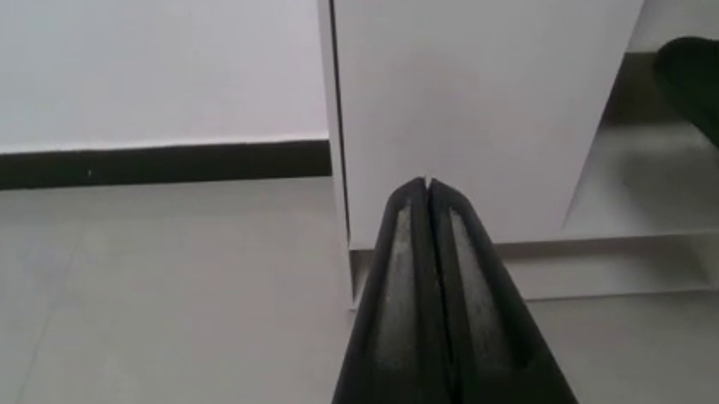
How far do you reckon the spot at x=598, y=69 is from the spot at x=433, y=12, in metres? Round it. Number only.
0.13

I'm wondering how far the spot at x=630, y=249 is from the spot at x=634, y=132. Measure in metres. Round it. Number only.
0.13

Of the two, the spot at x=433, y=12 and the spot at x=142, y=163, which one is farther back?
spot at x=142, y=163

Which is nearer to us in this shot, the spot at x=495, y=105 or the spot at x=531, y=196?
spot at x=495, y=105

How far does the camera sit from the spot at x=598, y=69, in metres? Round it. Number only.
0.38

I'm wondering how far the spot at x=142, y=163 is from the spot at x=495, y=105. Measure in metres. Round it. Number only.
0.45

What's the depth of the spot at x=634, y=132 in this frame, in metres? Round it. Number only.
0.57

